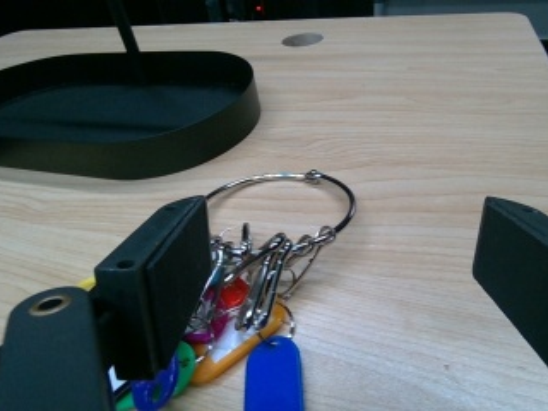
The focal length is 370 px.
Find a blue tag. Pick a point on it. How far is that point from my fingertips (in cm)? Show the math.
Where the fingertips would meet: at (342, 227), depth ≈ 11.2 cm
Blue tag: at (274, 375), depth ≈ 13.5 cm
Forward = object depth - fingertip depth = 13.5 - 11.2 = 2.3 cm
Right of the fingertips ≈ -2.3 cm
Down from the fingertips ≈ 5.5 cm
Distance = √(forward² + right² + down²) = √(2.3² + (-2.3)² + 5.5²) = 6.4 cm
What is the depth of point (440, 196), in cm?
20.7
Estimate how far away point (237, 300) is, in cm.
15.9
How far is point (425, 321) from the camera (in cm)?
15.1
